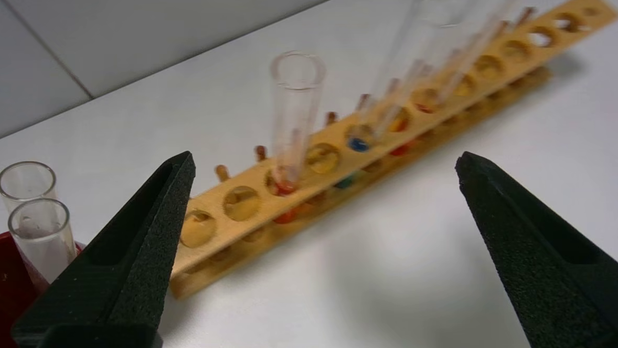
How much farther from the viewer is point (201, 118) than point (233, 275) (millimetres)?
55

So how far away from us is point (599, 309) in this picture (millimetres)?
65

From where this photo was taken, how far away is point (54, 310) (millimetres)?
62

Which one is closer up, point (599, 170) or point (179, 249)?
point (179, 249)

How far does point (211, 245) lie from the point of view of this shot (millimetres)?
192

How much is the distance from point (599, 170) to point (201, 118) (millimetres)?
385

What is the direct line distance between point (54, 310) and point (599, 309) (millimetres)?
103

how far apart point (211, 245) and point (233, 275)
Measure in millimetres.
88

